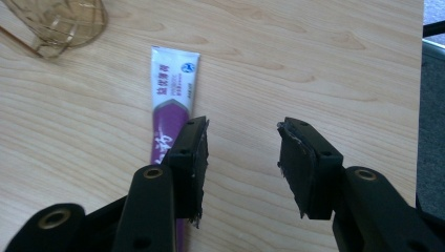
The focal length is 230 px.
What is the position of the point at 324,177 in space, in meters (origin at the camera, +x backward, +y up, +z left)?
(-0.073, -0.017, -0.033)

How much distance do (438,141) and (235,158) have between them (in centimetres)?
124.1

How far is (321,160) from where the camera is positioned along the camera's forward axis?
0.072m

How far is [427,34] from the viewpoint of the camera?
1.044 m

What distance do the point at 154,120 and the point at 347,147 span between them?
0.562ft

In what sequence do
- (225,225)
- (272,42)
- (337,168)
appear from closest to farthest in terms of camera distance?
1. (337,168)
2. (225,225)
3. (272,42)

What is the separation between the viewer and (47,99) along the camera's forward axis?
8.11 inches

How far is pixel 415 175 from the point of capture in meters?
0.200

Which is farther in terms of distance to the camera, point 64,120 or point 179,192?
point 64,120

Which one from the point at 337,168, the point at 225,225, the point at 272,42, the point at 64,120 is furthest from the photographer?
the point at 272,42

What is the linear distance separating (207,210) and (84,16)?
20.6cm

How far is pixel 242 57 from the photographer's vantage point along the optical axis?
0.775 ft

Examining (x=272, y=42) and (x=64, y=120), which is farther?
(x=272, y=42)

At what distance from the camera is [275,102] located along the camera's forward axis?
0.219 meters

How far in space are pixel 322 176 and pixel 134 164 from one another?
0.157 meters

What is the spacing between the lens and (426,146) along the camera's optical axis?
99.1cm

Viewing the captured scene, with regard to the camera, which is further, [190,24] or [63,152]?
[190,24]

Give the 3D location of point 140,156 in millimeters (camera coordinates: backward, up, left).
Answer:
(-192, -26, 69)

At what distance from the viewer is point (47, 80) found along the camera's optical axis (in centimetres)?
21.3

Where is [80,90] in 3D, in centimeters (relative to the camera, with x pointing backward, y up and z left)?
(-21.1, 3.2, 13.2)

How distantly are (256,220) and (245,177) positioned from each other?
0.034 metres

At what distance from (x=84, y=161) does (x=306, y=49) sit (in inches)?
9.48

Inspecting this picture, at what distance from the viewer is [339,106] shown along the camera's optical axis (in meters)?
0.222
